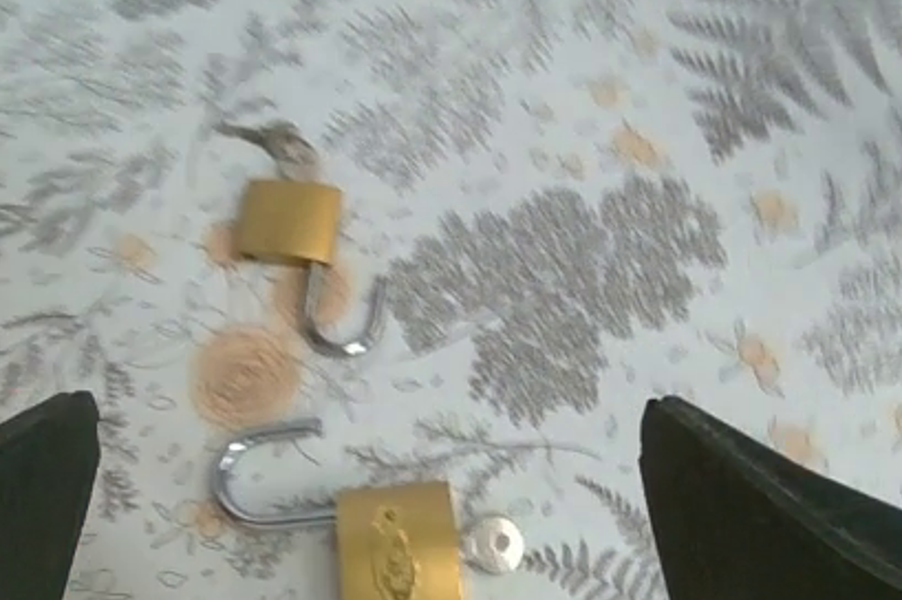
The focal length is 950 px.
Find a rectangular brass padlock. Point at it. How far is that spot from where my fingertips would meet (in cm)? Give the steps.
Where the fingertips would meet: at (370, 412), depth ~ 14.9 cm
Rectangular brass padlock: at (395, 523), depth ~ 31.1 cm
Forward = object depth - fingertip depth = 31.1 - 14.9 = 16.2 cm
Right of the fingertips ~ 0.6 cm
Down from the fingertips ~ 5.7 cm
Total distance = sqrt(forward**2 + right**2 + down**2) = sqrt(16.2**2 + 0.6**2 + 5.7**2) = 17.2 cm
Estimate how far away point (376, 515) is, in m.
0.313
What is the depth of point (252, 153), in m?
0.385
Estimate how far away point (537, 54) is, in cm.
39.9
